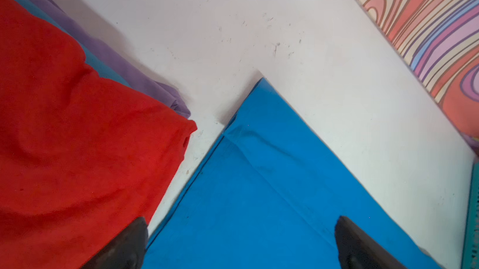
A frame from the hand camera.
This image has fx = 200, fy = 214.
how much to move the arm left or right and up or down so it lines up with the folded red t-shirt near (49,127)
12.6 cm left, 2.4 cm up.
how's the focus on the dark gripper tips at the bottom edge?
The dark tips at the bottom look blurry.
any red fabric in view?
yes, on the left
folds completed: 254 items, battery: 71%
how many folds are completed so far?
254 items have been folded so far.
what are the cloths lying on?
a plain whitish surface
